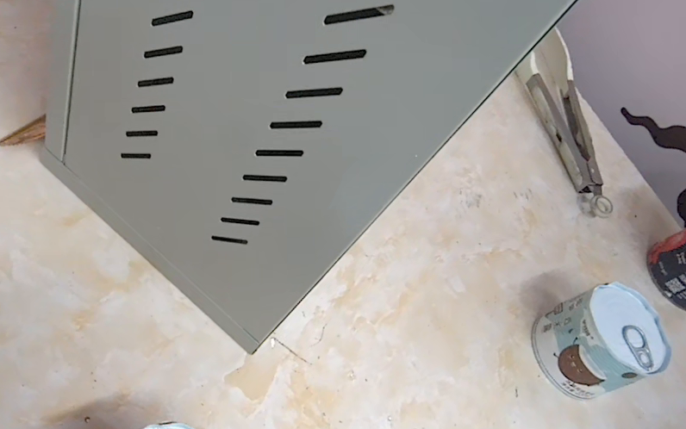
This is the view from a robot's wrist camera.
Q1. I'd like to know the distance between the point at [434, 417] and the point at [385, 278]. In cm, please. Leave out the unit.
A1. 11

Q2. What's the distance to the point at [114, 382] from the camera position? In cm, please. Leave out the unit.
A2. 35

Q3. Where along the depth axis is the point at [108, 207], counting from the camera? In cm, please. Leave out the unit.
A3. 39

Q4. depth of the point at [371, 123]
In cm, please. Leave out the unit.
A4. 25

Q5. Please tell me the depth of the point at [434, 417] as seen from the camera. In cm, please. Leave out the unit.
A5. 46

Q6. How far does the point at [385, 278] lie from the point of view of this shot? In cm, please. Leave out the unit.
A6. 50

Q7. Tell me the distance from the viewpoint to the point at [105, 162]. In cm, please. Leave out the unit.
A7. 36

